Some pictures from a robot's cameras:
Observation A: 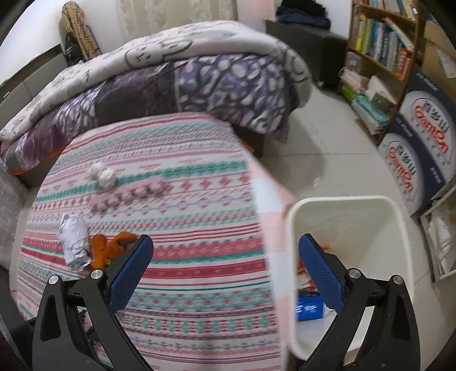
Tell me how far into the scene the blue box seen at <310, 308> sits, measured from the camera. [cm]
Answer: 30.6 cm
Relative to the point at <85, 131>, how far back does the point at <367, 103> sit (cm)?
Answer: 19.2 cm
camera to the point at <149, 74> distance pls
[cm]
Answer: 37.2 cm
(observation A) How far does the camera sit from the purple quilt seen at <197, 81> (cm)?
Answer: 37.6 cm
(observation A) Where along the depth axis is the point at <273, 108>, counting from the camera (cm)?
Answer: 38.9 cm
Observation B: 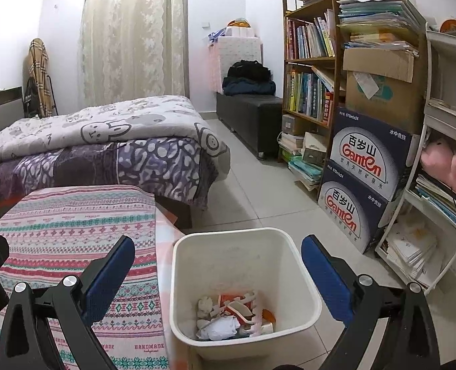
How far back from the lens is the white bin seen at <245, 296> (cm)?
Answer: 48.4 cm
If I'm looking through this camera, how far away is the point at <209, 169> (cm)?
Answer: 72.5 cm
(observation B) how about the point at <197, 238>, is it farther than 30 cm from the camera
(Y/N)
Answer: Y
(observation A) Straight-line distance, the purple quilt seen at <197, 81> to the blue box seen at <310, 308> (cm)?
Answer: 59.3 cm
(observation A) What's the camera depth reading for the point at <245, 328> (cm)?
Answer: 15.2 cm
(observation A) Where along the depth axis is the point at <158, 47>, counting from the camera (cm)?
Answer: 36.1 cm
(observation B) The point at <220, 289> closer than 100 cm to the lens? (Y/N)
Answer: Y
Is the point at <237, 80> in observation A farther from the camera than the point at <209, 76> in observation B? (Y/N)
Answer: N
